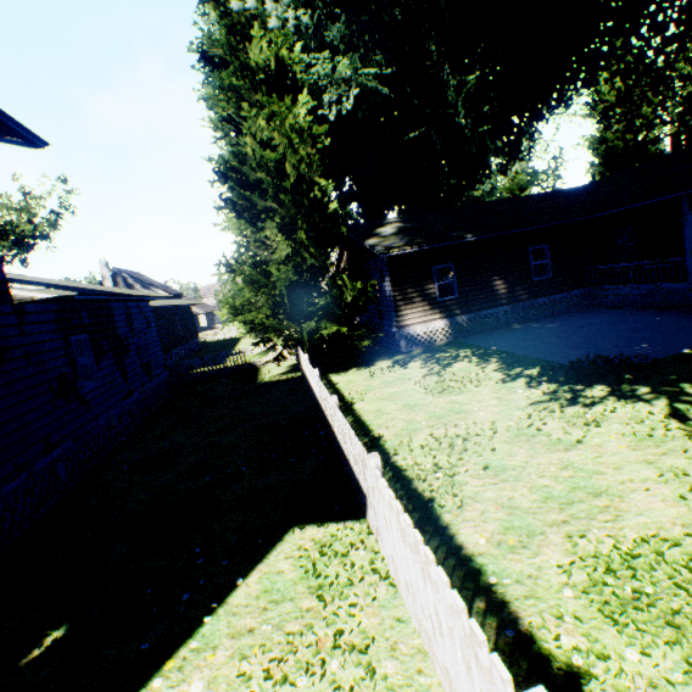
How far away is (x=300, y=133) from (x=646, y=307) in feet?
52.3

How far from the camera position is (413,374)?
44.7ft

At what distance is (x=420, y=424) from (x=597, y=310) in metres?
14.5

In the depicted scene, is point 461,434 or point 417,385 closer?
point 461,434

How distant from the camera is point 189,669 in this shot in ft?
13.5

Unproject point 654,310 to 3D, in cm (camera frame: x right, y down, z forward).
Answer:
(1295, -154, 1612)

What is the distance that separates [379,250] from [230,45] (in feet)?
31.6

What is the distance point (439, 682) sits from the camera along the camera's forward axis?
3.48 meters

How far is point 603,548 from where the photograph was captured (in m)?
4.52

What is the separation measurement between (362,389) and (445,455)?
5.82 meters

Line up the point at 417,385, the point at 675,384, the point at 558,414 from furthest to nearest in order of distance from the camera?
the point at 417,385, the point at 675,384, the point at 558,414

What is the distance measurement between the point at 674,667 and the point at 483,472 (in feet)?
11.3

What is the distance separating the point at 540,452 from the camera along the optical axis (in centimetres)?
685

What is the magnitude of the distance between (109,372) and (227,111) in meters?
10.8

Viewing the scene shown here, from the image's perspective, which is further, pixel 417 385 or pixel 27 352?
pixel 417 385

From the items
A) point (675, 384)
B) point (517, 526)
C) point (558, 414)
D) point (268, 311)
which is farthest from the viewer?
point (268, 311)

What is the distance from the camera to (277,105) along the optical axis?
42.8 feet

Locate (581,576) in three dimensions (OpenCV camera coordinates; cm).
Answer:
(251, 244, 422)

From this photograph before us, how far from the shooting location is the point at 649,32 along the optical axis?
37.6 ft

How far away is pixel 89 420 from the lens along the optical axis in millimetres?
10871

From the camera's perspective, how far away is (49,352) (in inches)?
379

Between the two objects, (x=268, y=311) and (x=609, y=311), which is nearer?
(x=268, y=311)

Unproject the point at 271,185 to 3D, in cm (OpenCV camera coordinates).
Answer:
(-271, -587, 1401)
